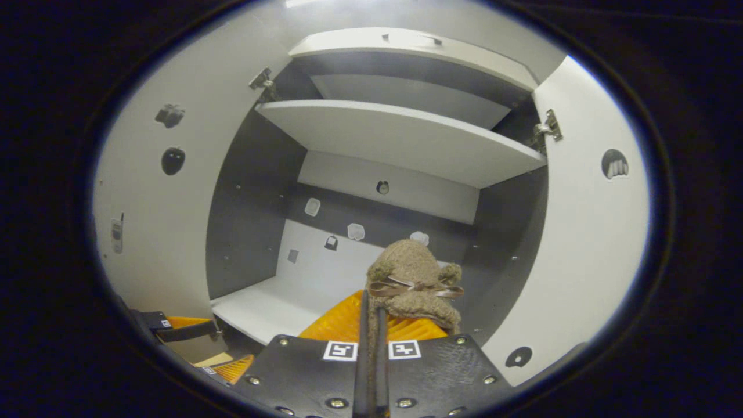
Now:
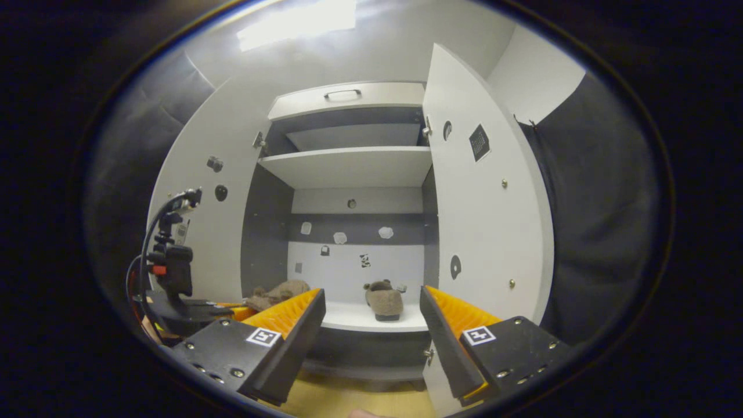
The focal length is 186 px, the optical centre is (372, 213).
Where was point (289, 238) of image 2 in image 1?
[287, 215]
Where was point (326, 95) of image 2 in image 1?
[388, 35]
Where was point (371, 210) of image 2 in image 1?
[406, 203]
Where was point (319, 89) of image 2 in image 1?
[376, 27]
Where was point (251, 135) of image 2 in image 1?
[250, 71]
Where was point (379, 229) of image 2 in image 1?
[411, 232]
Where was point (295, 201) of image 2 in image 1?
[305, 166]
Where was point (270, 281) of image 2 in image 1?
[253, 273]
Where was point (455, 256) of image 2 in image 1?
[526, 348]
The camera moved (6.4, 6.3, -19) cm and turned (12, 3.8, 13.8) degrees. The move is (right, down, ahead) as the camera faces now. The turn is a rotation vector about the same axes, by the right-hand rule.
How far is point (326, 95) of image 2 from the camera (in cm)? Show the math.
In image 1: (388, 35)
Lens distortion: too large to triangulate
Depth by eye ≈ 45.9 cm
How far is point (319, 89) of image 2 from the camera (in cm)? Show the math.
In image 1: (376, 27)
Lens distortion: too large to triangulate
Depth by eye ≈ 48.2 cm
